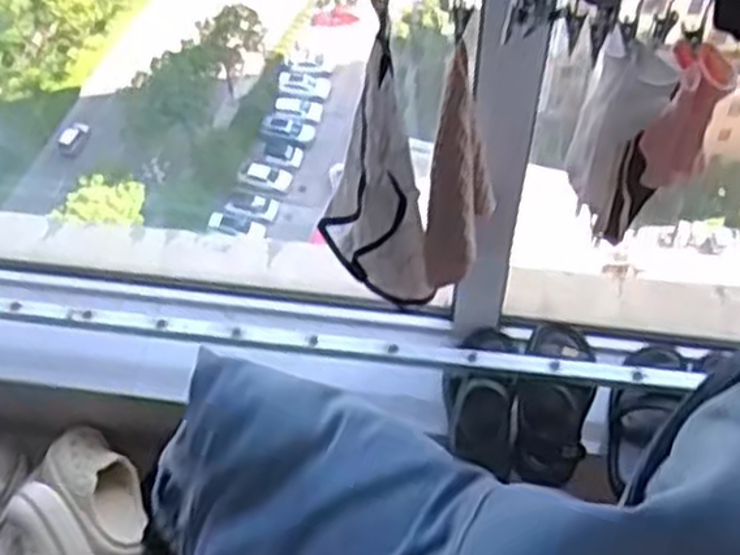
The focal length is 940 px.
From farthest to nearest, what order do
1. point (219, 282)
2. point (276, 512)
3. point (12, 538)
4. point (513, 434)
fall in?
point (219, 282) > point (12, 538) > point (513, 434) > point (276, 512)

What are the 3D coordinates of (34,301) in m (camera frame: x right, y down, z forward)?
(-0.565, 0.041, 1.575)

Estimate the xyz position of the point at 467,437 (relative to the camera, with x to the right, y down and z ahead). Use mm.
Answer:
(147, 242, 1416)

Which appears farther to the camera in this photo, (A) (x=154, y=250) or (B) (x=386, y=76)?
(A) (x=154, y=250)

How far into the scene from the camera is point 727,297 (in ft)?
5.752

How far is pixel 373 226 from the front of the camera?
108.1 cm

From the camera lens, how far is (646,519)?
0.516 meters

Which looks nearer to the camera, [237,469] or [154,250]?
[237,469]

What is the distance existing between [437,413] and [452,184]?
1.874 ft

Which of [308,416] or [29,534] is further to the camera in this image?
[29,534]

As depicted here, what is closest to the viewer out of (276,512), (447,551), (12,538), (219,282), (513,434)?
(447,551)

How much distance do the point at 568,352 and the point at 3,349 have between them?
1.243m

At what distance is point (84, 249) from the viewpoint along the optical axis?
1824 mm

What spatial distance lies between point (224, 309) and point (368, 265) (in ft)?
1.663

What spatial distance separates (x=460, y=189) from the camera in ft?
3.378

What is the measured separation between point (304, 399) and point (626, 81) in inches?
18.79

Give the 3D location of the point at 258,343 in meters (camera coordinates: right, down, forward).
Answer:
(-0.175, 0.103, 1.469)

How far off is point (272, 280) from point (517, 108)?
77.9 centimetres

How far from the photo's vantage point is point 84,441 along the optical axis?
5.345 feet

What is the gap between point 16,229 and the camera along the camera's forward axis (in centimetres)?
184.1

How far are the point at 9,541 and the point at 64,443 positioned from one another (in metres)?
0.179

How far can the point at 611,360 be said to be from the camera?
1.503 metres

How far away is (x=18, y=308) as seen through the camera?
59.30 inches
